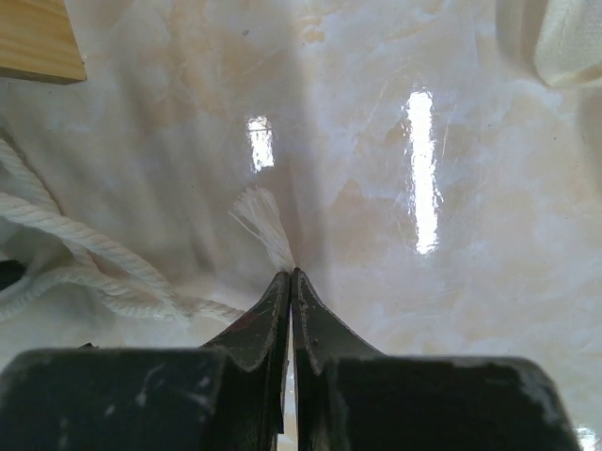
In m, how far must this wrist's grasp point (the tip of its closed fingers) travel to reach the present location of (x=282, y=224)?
0.022

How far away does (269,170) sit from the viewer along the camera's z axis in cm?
14.4

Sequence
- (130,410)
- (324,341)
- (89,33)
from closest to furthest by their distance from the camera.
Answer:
(130,410) → (324,341) → (89,33)

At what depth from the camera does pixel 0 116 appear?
0.475ft

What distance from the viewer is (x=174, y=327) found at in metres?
0.167

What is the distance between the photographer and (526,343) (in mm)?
159

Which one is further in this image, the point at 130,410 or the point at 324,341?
the point at 324,341

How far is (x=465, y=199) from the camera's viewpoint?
143 millimetres

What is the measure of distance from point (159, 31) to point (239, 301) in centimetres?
11.0

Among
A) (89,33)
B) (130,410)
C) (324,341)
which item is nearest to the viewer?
(130,410)

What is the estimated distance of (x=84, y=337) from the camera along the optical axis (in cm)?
17.2

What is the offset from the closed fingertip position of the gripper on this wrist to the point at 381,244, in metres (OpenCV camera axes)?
(0.036, -0.014, 0.001)

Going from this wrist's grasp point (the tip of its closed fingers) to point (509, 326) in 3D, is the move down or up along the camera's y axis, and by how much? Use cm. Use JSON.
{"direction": "down", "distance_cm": 2.2}

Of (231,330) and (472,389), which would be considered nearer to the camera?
(472,389)

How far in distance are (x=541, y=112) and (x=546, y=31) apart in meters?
0.033

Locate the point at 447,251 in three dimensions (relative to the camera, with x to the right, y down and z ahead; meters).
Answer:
(0.059, 0.009, 0.149)

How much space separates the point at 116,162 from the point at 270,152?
0.063m

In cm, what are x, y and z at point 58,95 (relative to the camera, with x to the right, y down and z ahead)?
(-9.4, -5.2, 14.1)

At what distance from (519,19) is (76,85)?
162 mm

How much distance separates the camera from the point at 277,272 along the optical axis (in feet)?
0.478

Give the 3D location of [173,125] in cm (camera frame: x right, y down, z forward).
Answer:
(-4.9, -4.0, 14.2)

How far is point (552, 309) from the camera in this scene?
0.153 meters

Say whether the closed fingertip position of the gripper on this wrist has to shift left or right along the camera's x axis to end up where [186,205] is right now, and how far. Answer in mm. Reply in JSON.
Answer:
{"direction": "left", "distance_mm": 43}

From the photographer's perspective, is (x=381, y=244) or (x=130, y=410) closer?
(x=130, y=410)

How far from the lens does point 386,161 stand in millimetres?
140

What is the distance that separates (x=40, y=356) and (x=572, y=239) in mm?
172

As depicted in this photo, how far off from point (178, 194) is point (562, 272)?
0.160 metres
